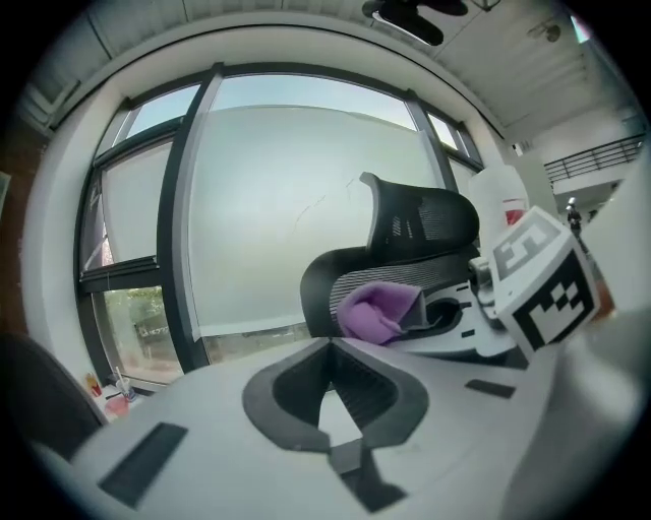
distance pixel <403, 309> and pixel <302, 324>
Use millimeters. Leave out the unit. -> 628
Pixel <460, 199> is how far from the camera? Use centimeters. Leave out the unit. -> 30.1
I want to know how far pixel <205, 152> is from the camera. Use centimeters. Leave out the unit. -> 58.7
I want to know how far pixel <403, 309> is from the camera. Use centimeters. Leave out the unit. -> 16.0
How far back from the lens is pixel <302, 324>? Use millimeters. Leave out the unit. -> 697
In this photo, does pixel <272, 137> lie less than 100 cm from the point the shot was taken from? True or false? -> true
